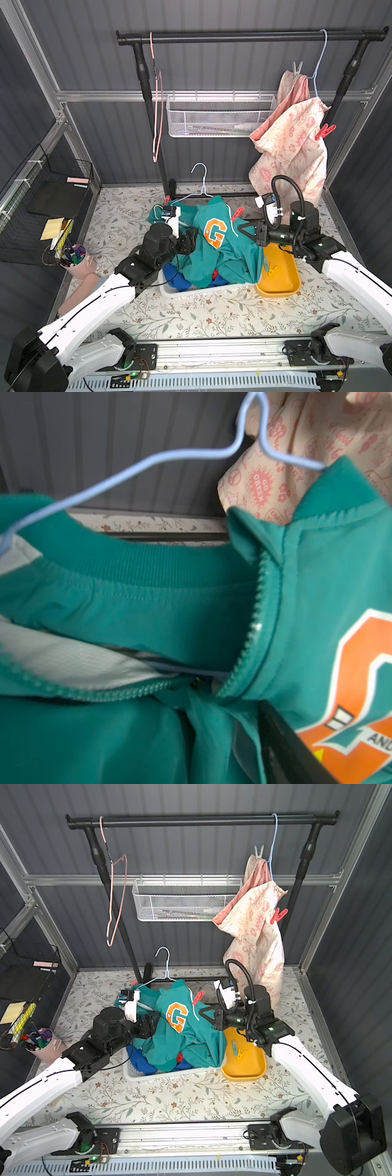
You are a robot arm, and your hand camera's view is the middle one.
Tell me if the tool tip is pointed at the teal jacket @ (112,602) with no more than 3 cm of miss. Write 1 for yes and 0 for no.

0

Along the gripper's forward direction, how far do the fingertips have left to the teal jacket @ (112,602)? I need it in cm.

4.0 cm more.

